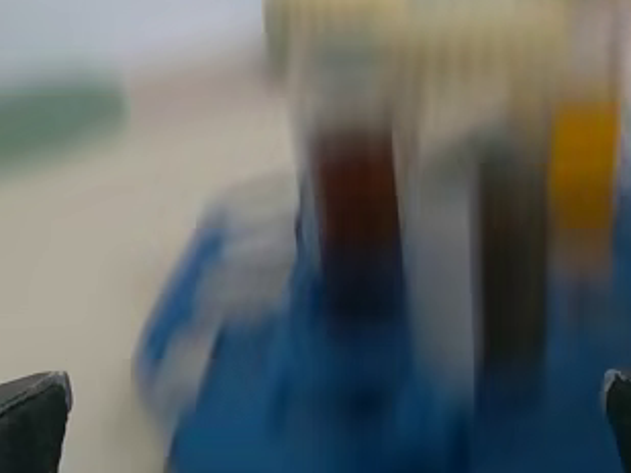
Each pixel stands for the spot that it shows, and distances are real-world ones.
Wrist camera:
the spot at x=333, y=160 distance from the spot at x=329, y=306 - 38 millimeters
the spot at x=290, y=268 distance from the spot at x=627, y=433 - 140 millimeters
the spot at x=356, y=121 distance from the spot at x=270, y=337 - 57 millimeters
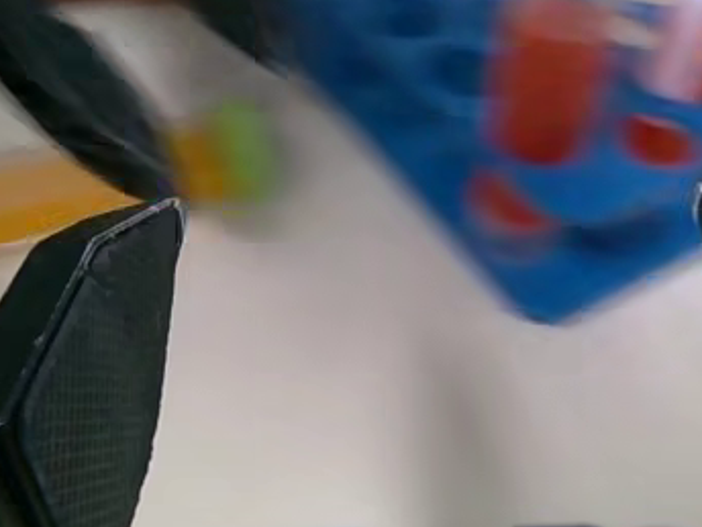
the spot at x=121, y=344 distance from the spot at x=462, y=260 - 179 millimeters
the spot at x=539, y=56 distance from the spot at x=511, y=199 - 44 millimeters
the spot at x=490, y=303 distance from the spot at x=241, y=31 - 111 millimeters
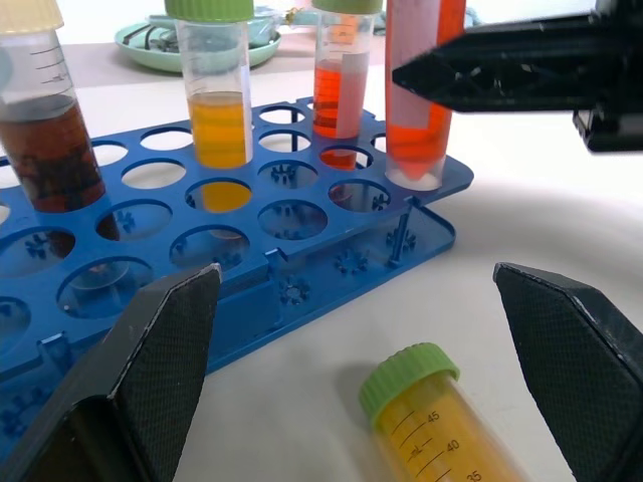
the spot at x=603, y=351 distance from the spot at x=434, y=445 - 66 millimeters
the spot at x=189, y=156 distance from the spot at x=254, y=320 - 93 millimeters
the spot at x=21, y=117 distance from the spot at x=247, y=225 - 84 millimeters
